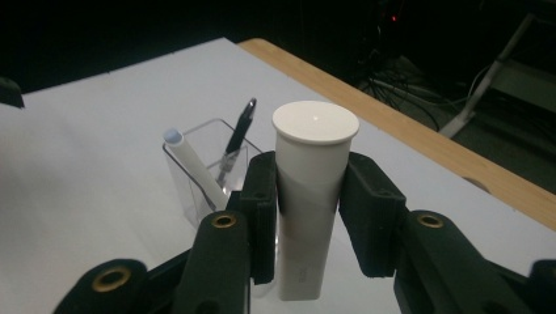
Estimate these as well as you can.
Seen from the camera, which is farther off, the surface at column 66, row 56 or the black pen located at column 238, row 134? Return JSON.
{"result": "surface at column 66, row 56"}
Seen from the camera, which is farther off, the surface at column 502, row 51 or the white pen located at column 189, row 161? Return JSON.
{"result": "surface at column 502, row 51"}
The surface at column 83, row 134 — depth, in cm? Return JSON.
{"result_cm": 38.7}
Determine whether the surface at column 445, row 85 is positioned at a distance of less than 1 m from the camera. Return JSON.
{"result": false}
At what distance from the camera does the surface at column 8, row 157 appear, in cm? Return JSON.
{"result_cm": 34.5}
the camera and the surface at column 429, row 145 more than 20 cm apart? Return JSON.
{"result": true}
